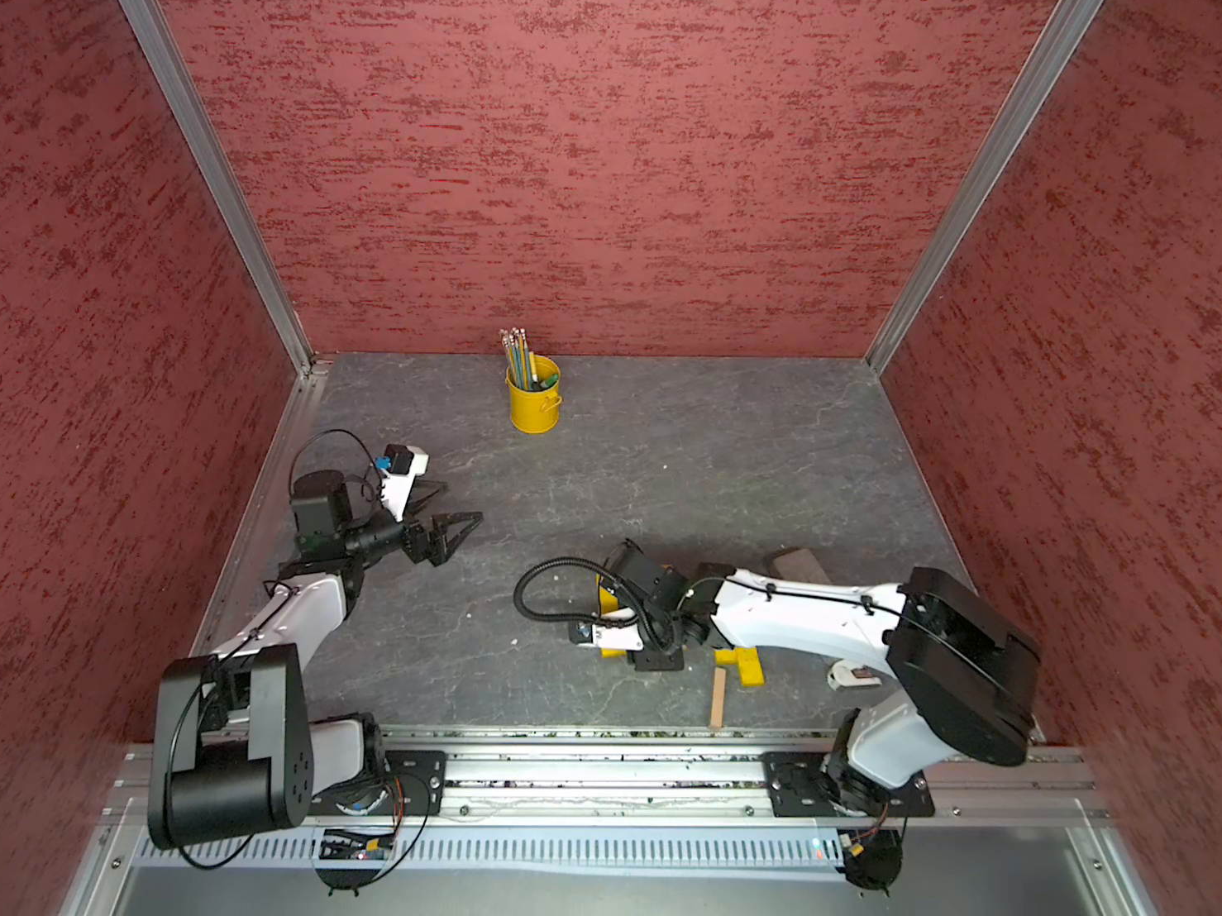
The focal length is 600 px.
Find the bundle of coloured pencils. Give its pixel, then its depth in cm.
(522, 362), 104.3 cm
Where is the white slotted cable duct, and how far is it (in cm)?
(411, 847), 70.5 cm
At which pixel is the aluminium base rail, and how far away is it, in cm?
(663, 790), 76.0 cm
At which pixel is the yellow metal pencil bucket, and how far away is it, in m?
(537, 412), 1.068 m
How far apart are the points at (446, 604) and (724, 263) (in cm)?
75.4
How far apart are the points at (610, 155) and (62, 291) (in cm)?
73.2
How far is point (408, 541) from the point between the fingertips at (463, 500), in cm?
10.5
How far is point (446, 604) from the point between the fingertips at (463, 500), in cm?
18.1
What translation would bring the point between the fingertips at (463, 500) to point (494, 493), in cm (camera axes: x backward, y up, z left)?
-18.9, -1.4, -2.2
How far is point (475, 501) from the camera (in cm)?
102.5
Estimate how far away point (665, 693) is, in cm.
82.9
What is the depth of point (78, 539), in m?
0.694
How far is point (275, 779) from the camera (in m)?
0.419
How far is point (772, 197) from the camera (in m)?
0.981
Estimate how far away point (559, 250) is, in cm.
106.0
